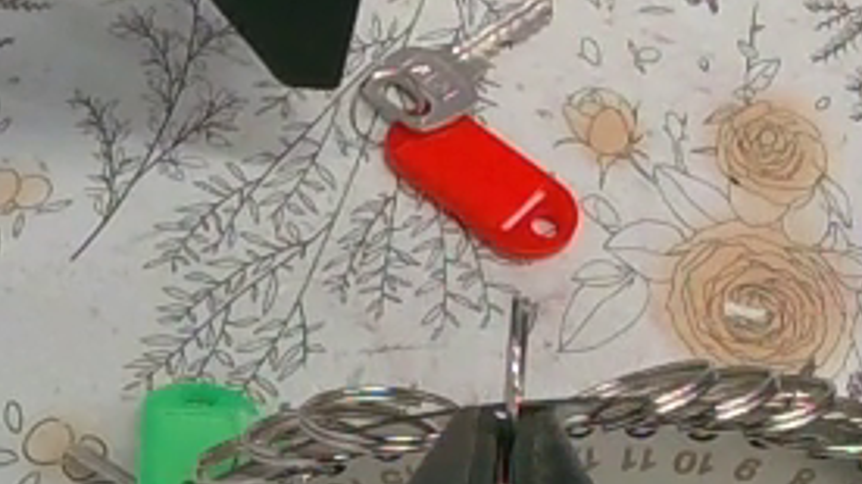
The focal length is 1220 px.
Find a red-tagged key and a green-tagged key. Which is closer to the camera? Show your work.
Red-tagged key: at (510, 204), depth ≈ 25.9 cm
Green-tagged key: at (185, 419), depth ≈ 22.5 cm
Comparison: 22.5 < 25.9
Answer: green-tagged key
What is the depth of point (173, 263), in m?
0.252
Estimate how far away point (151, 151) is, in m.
0.265
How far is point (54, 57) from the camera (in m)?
0.275
